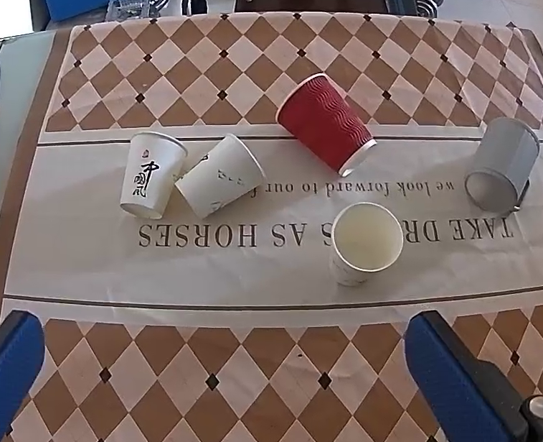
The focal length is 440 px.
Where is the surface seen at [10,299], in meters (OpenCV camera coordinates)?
(-0.334, 0.109, 0.493)

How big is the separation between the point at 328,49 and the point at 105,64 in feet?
1.215

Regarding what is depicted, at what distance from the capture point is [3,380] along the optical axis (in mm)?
86

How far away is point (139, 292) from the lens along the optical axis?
509mm

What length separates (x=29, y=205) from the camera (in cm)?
54.9

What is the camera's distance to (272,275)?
52.4cm

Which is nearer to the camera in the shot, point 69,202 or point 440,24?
point 69,202

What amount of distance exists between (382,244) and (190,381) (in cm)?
26.0

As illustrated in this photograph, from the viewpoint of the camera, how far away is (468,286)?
52.2cm

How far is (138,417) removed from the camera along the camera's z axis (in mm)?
447

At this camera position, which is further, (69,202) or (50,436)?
(69,202)

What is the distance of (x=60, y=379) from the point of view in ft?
1.502

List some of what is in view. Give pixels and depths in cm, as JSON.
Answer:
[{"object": "white paper cup", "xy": [365, 244], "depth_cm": 48.2}, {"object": "table", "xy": [19, 100], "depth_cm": 62.5}, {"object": "red ribbed cup", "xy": [326, 123], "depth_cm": 53.3}, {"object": "checked tablecloth", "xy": [291, 380], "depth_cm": 47.3}, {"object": "grey mug", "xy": [503, 165], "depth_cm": 50.1}]

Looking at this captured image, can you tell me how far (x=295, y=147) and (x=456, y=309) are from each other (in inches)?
11.92

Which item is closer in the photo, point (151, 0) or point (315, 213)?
point (315, 213)

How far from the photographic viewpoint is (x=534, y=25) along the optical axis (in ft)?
6.086

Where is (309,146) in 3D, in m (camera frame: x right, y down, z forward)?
(0.050, -0.094, 0.561)

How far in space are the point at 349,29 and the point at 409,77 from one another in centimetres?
13.7
